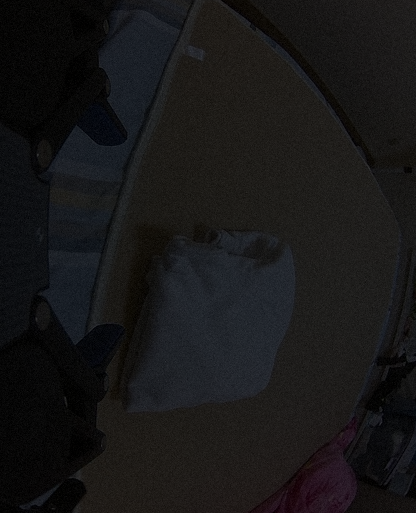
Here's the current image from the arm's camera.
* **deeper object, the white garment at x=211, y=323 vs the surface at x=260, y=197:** the surface at x=260, y=197
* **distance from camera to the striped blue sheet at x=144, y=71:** 271 millimetres
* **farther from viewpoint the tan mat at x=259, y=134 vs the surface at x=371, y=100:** the surface at x=371, y=100
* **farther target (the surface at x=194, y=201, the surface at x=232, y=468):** the surface at x=232, y=468
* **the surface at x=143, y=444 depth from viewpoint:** 347 millimetres
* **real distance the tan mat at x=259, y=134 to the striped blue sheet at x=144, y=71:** 214 millimetres
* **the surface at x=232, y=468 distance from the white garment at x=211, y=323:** 509 millimetres
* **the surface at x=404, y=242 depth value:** 1727 millimetres
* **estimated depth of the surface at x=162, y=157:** 306 millimetres
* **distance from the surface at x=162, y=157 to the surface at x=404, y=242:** 2112 millimetres
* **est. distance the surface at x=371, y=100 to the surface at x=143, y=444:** 2036 millimetres
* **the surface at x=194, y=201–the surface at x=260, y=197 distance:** 135 millimetres
